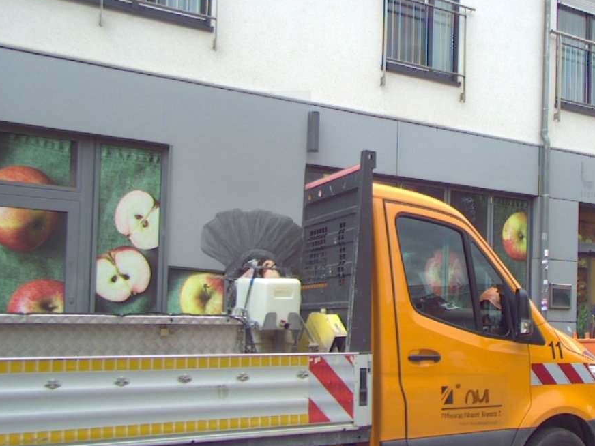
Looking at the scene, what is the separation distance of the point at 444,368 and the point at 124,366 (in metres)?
1.95

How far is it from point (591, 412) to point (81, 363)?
3.50 meters

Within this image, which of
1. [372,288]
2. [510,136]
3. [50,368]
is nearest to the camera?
[50,368]

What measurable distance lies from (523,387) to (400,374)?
3.70 ft

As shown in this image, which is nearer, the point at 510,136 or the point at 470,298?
the point at 470,298

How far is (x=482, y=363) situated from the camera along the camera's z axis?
4.27 m

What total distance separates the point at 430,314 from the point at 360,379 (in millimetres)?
615

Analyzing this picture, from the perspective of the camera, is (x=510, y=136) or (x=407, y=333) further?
(x=510, y=136)

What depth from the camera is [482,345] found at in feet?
13.8

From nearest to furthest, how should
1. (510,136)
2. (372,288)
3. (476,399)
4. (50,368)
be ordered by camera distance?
1. (50,368)
2. (372,288)
3. (476,399)
4. (510,136)

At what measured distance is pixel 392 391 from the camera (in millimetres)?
3863

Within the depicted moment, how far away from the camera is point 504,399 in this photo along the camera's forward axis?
14.0 feet

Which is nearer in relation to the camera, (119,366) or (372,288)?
(119,366)

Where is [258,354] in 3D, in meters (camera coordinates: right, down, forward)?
(-0.20, 0.66, 3.48)

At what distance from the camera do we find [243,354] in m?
3.46

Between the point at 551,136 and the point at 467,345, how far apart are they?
7832 millimetres

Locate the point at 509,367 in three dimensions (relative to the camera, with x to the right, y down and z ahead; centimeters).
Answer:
(140, 91, 426)

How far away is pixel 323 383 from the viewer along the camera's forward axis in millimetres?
3635

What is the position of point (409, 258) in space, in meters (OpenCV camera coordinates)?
(0.66, 0.20, 3.91)

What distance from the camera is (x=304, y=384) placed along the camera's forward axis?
11.8 ft

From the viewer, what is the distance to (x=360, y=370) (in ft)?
12.2

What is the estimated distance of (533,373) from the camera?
4.43 m

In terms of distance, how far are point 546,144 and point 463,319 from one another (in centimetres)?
762
